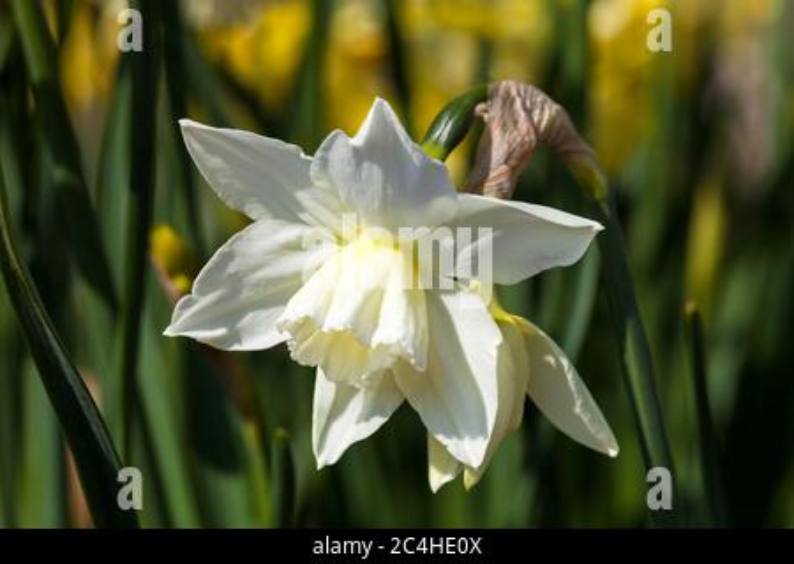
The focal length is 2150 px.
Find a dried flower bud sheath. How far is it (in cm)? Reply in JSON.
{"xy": [521, 140], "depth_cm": 41.0}
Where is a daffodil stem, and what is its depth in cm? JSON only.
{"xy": [634, 349], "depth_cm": 43.0}
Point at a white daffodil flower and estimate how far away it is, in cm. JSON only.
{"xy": [367, 279], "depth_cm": 40.0}
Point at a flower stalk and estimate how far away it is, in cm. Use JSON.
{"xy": [498, 180], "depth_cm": 40.5}
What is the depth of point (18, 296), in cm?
40.7
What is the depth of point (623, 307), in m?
0.430
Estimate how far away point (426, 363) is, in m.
0.403
